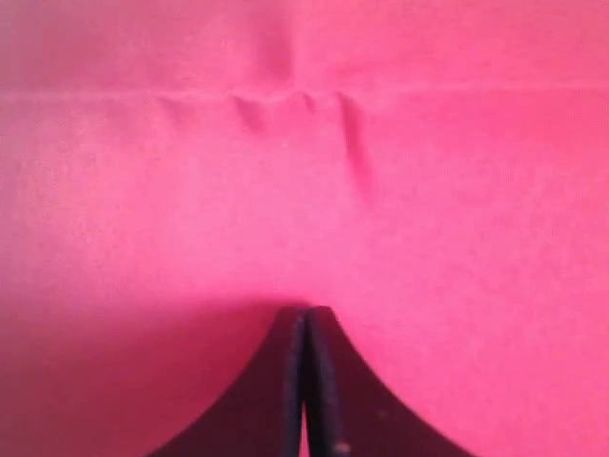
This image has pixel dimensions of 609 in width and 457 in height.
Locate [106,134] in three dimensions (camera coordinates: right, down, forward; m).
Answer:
(-0.050, -0.024, 0.119)

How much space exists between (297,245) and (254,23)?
5.6 cm

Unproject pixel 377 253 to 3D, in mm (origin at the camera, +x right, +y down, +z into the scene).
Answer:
(18, 6, 119)

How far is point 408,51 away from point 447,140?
0.95 inches

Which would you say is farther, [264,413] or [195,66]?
[195,66]

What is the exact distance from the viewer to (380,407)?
0.247 feet

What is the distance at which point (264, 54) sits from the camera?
0.385ft

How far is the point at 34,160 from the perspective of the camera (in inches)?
4.68

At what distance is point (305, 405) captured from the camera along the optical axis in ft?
0.343

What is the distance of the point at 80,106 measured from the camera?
119 mm

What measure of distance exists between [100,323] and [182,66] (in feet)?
0.220

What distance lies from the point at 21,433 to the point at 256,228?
0.250 feet

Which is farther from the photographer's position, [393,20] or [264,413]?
[393,20]

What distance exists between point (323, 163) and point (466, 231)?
40mm

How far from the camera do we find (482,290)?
0.389ft

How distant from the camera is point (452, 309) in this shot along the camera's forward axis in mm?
119

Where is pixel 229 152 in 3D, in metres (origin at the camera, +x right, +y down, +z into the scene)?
(-0.019, -0.019, 0.119)

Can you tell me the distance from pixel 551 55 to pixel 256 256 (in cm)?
8.9

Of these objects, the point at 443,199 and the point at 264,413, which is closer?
the point at 264,413

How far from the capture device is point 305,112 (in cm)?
11.9

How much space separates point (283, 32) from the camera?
116 mm
